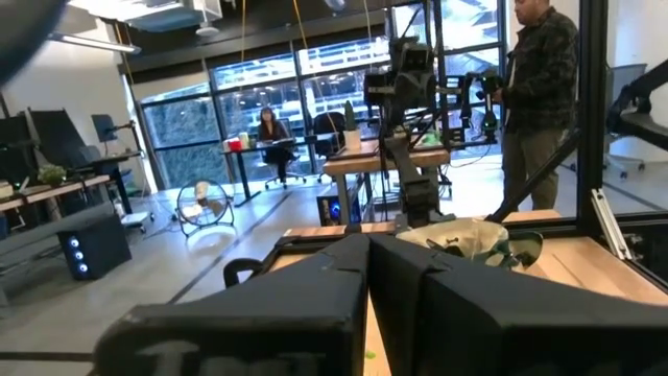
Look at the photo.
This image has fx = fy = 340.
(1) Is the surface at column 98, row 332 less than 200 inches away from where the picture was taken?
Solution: Yes
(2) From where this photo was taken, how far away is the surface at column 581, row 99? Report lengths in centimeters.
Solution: 69.3 centimeters
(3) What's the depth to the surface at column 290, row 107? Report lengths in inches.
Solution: 190.5 inches
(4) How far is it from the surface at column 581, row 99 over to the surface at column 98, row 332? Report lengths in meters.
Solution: 2.811 meters
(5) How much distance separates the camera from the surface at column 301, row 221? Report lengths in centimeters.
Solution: 378.4 centimeters
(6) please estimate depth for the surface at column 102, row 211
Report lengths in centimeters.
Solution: 336.9 centimeters
